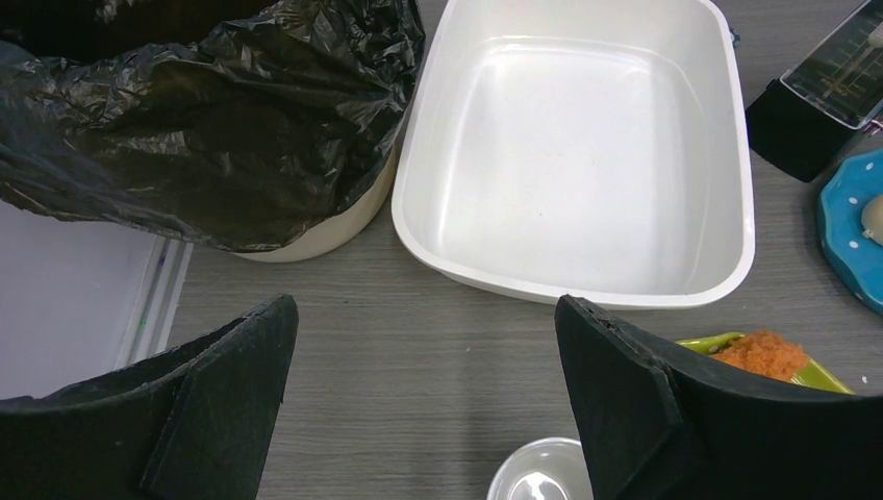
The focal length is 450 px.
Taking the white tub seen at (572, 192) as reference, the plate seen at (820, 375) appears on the right side in the photo.
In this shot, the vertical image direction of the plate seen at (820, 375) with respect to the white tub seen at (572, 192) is down.
